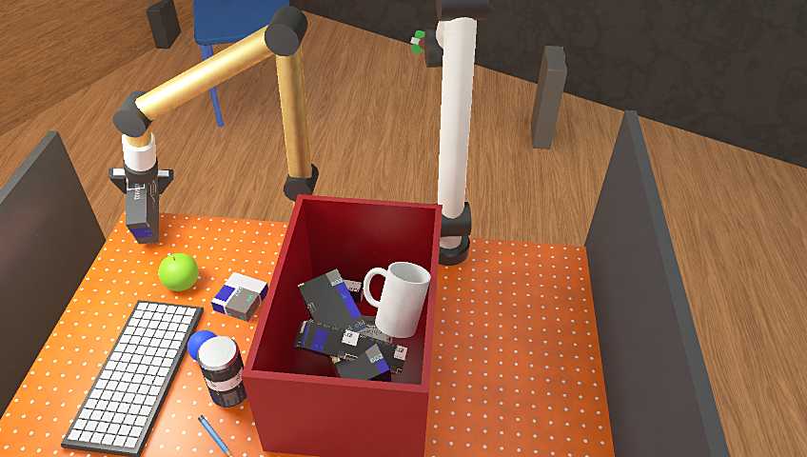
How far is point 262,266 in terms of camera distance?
134.0 centimetres

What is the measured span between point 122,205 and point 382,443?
211.4 cm

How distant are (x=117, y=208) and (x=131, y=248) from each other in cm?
147.9

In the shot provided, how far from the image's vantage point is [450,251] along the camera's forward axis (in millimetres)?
1327

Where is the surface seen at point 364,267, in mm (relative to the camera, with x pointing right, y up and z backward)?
(-75, -75, -1273)

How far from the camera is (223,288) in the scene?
125.9 centimetres

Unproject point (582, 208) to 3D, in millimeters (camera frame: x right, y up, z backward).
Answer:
(758, 86, -2751)

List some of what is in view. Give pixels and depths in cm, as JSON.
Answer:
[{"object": "keyboard", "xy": [134, 380], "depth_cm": 112.5}, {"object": "box", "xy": [240, 296], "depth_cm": 124.7}]

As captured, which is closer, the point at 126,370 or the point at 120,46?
the point at 126,370

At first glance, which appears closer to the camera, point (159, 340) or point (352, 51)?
point (159, 340)

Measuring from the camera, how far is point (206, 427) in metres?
1.07

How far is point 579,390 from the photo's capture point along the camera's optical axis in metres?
1.14

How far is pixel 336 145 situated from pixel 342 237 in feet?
6.13

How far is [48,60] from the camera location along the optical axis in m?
3.12

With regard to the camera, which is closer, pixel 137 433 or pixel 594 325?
pixel 137 433

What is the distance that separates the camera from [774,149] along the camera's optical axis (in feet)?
9.79

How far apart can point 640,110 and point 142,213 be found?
262.0 centimetres

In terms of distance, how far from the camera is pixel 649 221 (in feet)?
3.19
